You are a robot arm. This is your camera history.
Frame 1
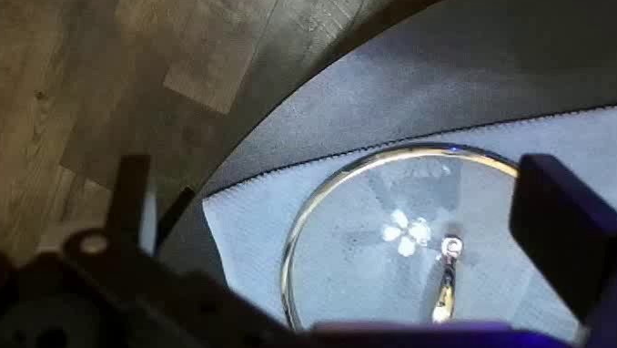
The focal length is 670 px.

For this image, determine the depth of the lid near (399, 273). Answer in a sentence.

Its depth is about 585 mm.

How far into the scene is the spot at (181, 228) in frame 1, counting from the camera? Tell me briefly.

Roughly 605 mm.

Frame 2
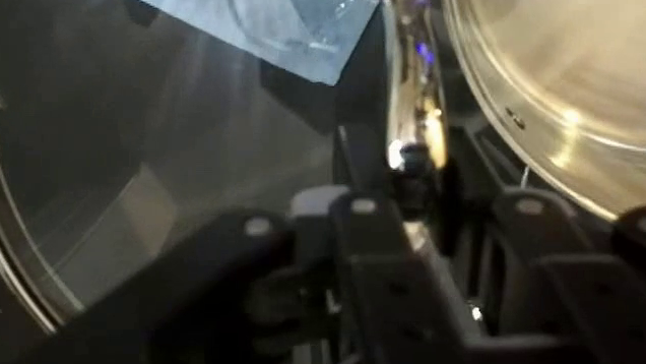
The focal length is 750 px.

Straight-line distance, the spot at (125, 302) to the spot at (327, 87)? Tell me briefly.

Somewhere around 318 mm.

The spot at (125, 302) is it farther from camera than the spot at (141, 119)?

No

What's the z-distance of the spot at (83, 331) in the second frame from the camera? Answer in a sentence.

I'd estimate 97 mm.

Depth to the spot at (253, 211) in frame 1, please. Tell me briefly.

Depth: 577 mm.

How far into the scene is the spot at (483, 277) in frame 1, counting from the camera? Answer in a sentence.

It's about 577 mm away.

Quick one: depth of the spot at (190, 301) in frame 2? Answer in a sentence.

I'd estimate 103 mm.

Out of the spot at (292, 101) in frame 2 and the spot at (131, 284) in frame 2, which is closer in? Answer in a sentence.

That would be the spot at (131, 284) in frame 2.

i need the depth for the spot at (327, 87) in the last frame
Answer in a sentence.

The camera is 412 mm from the spot at (327, 87) in the last frame.

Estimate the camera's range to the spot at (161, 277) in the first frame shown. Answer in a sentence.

I'd say 103 mm.

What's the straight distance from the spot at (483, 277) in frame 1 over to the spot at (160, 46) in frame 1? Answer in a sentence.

My estimate is 989 mm.

